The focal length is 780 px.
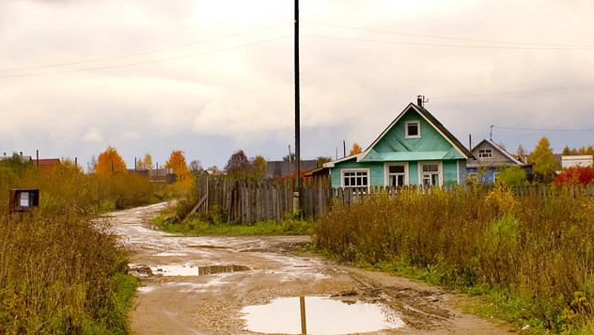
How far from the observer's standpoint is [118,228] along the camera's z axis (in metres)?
32.7

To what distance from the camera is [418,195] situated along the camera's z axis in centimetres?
2118

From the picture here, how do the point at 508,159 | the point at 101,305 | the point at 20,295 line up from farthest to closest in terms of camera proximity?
the point at 508,159
the point at 101,305
the point at 20,295

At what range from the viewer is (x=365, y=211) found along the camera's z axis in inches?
783

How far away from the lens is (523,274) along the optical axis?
1150cm

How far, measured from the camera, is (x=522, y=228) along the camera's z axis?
15.1 metres

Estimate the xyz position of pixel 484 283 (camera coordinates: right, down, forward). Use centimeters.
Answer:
(313, 193, 1300)

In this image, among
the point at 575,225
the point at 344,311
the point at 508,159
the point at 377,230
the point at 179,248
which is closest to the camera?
the point at 344,311

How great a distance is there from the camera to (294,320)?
431 inches

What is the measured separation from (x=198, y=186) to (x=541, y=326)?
967 inches

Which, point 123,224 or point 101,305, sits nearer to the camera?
point 101,305

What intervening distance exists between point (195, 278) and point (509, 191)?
34.4 feet

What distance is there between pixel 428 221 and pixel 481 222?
1.17 metres

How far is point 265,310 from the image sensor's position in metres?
11.8

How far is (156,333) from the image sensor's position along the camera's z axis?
9.95m

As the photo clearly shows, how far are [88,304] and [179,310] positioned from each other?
2.81m

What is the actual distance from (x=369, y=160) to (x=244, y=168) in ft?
96.5

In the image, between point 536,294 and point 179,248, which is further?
point 179,248

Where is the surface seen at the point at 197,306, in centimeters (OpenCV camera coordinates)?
(-152, 213, 1215)

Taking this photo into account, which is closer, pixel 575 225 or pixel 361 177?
pixel 575 225

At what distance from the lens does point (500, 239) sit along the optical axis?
1473 cm

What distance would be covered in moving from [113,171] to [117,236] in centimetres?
5030

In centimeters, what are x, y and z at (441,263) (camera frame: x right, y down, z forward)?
(280, 185, 1514)
